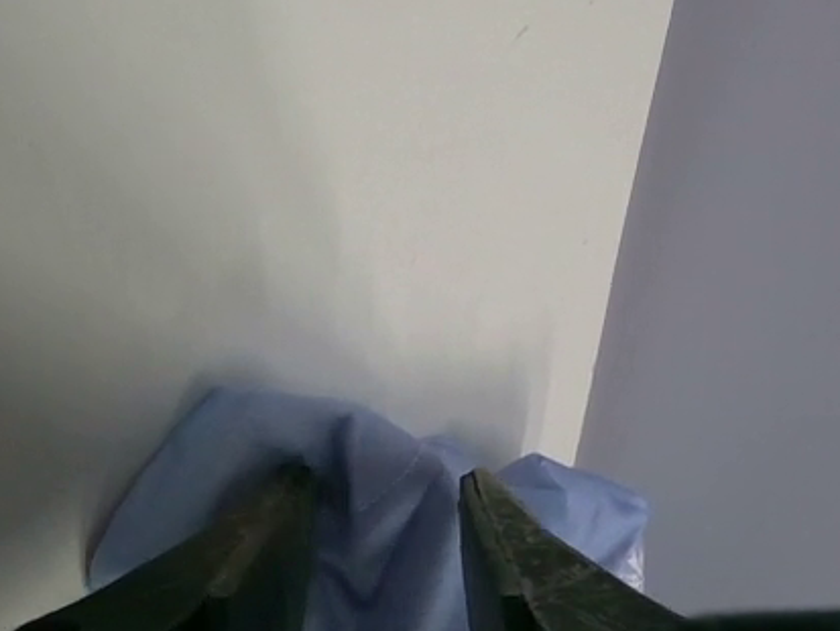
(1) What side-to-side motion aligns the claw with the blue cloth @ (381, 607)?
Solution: 0.1 cm left
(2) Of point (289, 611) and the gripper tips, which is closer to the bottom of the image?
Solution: point (289, 611)
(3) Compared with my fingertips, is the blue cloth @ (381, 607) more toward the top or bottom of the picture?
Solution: bottom
